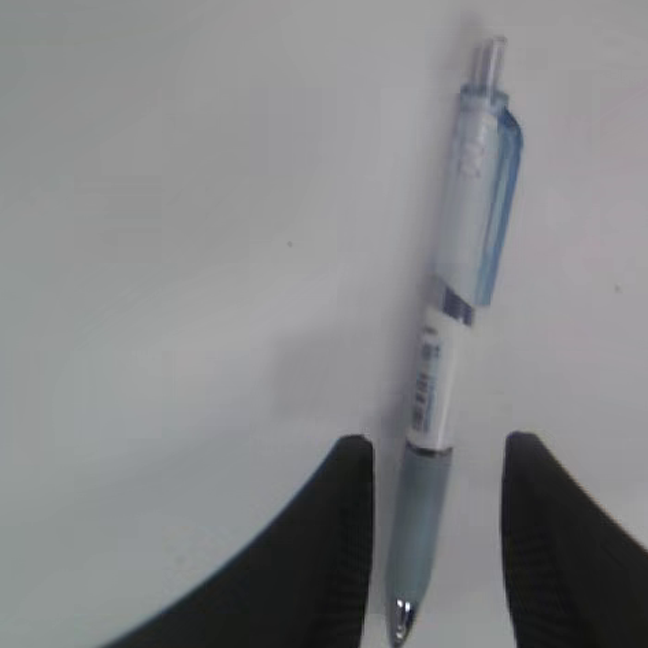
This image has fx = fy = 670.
the pen at (439, 410) forward separation from the jaw tips along the gripper's axis:
1.4in
